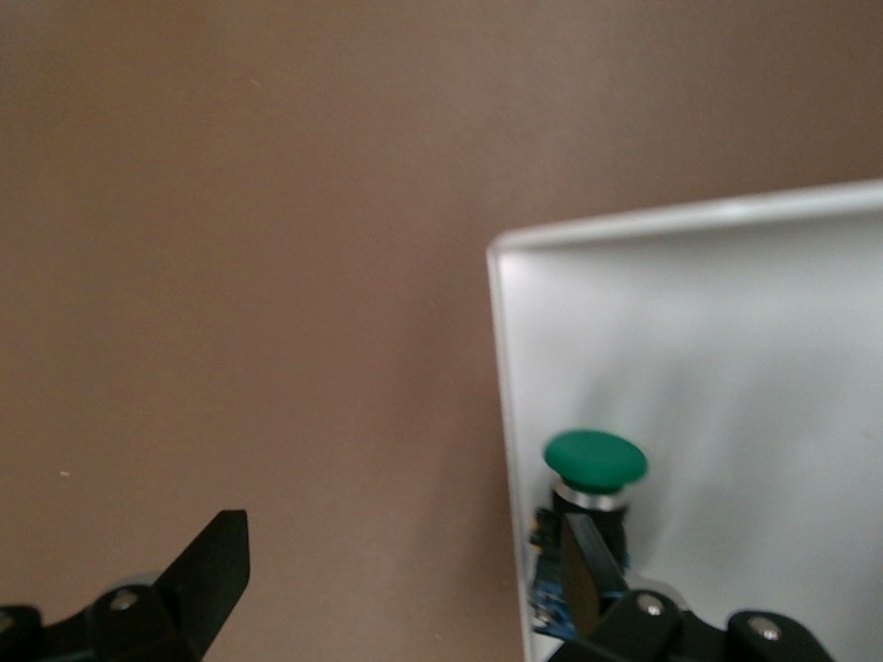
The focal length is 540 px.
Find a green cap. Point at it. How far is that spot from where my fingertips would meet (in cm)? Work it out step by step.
Where the fingertips would meet: pixel (410, 527), depth ~ 16.4 cm
Green cap: pixel (596, 462), depth ~ 20.0 cm
Ahead = object depth - fingertip depth = 20.0 - 16.4 = 3.6 cm
Right of the fingertips ~ 6.8 cm
Down from the fingertips ~ -1.1 cm
Straight-line distance = sqrt(ahead**2 + right**2 + down**2) = sqrt(3.6**2 + 6.8**2 + (-1.1)**2) = 7.8 cm
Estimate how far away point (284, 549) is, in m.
0.364
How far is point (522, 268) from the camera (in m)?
0.224
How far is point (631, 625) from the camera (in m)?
0.099
